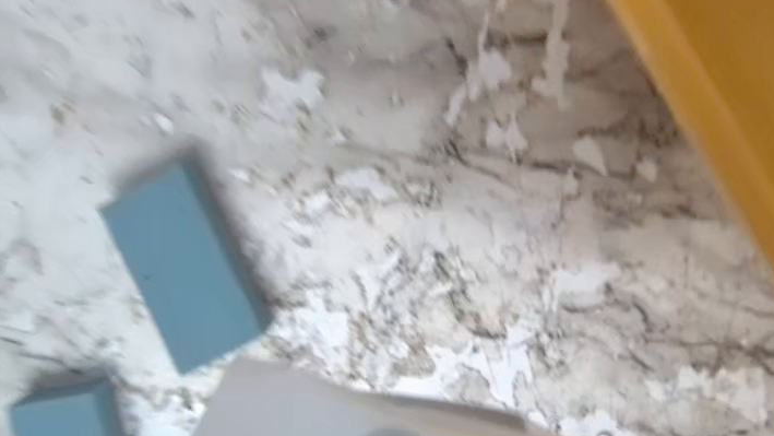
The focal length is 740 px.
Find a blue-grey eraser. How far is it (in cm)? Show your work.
Position in the image: (168, 232)
Opposite edges: (140, 288), (234, 241)
Span in the image = √((234 - 140)² + (288 - 241)²) = 105 px
Physical span ≈ 2.6 cm
Depth = focal length · physical span / span in the image = 740 · 2.6 / 105 = 18.3 cm
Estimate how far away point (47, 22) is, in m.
0.183
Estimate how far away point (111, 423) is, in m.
0.189
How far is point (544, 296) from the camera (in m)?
0.177
